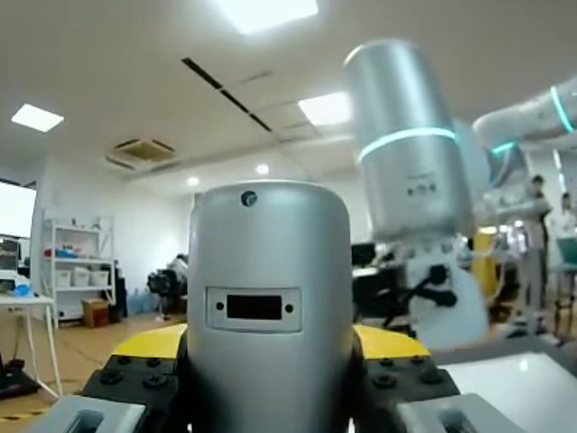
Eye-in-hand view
- distance from camera to the surface at (90, 278): 4.0 m.
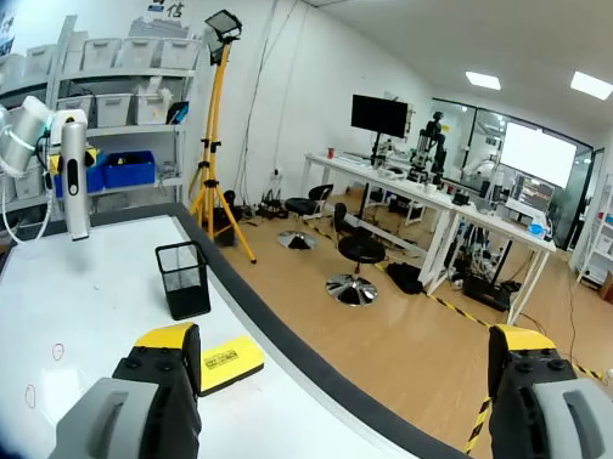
- distance from camera to the eraser @ (229, 363): 0.3 m.
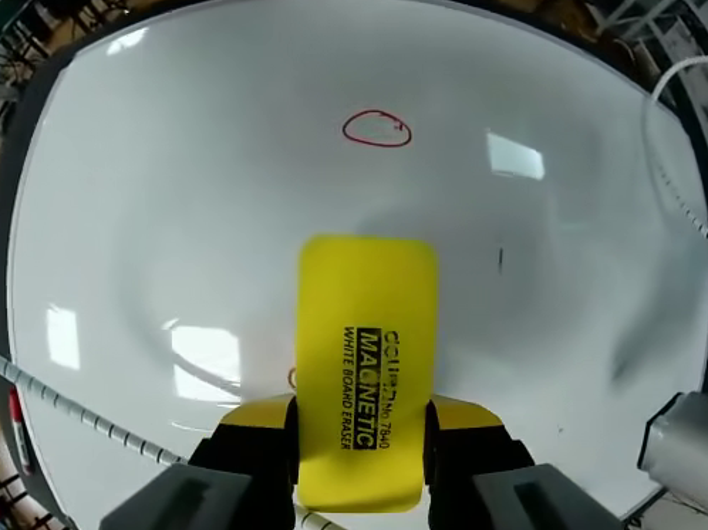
- distance from camera to the eraser @ (367, 364): 0.1 m.
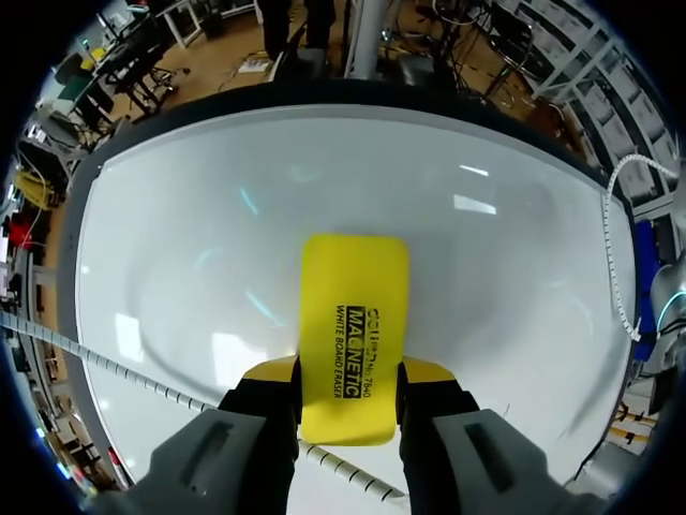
- distance from camera to the yellow eraser @ (353, 323): 0.1 m.
